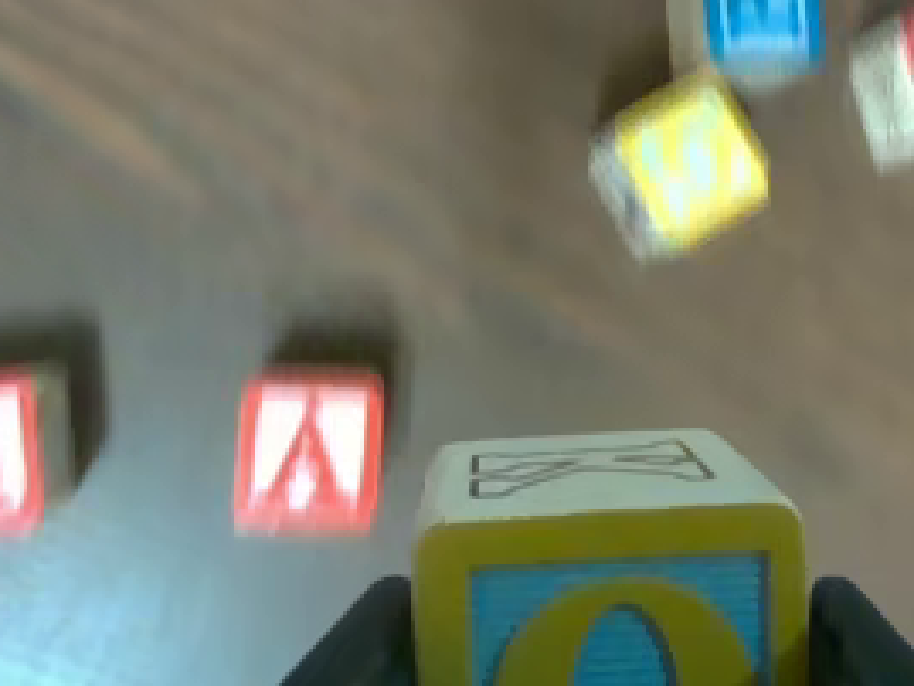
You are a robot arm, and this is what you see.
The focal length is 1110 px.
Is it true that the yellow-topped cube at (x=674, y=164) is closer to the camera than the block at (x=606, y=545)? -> no
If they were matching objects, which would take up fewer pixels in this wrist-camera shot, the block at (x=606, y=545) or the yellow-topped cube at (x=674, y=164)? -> the yellow-topped cube
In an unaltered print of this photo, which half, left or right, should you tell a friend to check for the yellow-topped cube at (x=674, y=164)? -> right
